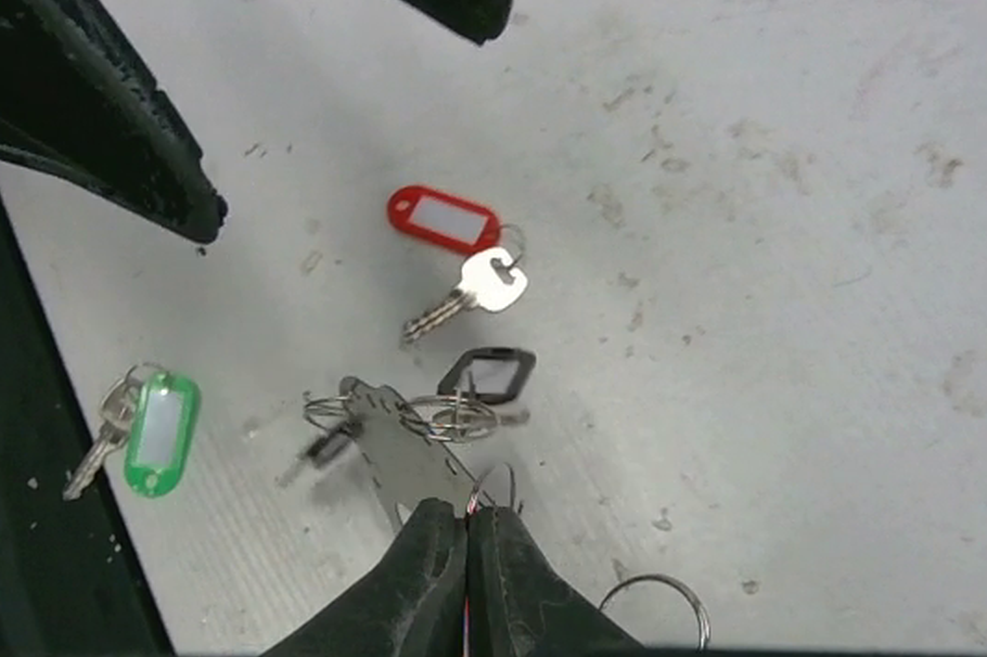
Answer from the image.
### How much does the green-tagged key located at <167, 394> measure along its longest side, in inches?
about 1.9 in

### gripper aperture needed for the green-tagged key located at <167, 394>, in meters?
about 0.024 m

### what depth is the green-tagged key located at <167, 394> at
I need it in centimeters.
about 31.8 cm

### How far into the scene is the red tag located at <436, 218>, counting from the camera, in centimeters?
about 32.9 cm

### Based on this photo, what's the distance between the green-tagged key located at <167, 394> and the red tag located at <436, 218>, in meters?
about 0.128 m

